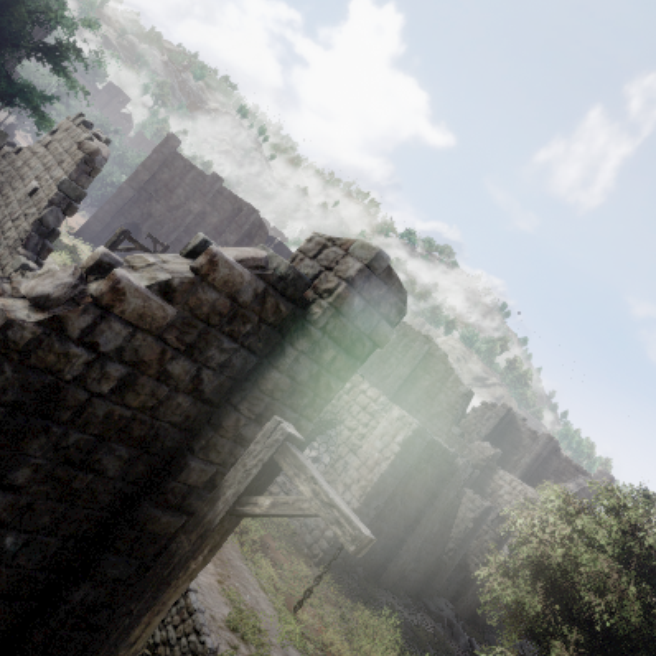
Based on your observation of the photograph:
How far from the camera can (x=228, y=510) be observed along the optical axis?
5.30m

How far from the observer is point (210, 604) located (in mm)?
12363

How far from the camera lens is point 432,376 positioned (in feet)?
141

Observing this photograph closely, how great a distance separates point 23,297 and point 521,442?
152ft

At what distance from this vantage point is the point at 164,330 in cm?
611

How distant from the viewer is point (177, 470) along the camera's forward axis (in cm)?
697

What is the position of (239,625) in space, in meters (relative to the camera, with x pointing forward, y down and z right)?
(12.54, 6.31, -1.83)

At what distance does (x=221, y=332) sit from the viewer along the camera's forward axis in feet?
21.6

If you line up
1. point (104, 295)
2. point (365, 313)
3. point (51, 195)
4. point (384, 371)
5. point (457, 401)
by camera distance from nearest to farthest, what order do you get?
point (104, 295), point (365, 313), point (51, 195), point (457, 401), point (384, 371)

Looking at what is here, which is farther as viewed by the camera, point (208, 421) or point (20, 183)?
point (20, 183)

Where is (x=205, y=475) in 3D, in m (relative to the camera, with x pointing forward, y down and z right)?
(7.17, 1.82, -1.53)

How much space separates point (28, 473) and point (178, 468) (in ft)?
5.25

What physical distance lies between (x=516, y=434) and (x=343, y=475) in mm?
31472

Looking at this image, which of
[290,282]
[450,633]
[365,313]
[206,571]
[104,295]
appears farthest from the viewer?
[450,633]

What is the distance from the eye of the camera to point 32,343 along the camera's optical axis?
5365 millimetres

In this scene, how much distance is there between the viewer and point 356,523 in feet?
15.1

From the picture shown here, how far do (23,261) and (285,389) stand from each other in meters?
10.4

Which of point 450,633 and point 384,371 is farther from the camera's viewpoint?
point 384,371

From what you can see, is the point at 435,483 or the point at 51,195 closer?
the point at 51,195

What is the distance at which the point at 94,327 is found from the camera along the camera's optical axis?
563cm

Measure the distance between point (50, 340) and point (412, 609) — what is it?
906 inches

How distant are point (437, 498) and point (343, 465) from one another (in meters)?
4.78

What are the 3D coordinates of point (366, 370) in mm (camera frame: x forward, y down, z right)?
(46563, 3433, 3507)
